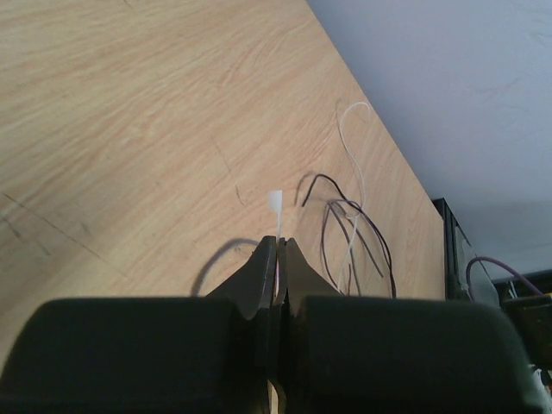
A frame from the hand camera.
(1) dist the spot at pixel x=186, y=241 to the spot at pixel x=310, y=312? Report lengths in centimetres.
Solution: 19.0 centimetres.
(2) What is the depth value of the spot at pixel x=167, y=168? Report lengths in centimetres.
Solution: 22.3 centimetres.
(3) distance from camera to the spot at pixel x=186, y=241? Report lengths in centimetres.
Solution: 21.4 centimetres.
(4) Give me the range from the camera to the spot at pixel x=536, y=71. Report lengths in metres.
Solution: 0.550 metres.
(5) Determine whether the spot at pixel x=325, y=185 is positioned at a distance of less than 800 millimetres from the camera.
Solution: Yes.
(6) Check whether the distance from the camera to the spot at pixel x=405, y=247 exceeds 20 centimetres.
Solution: Yes.
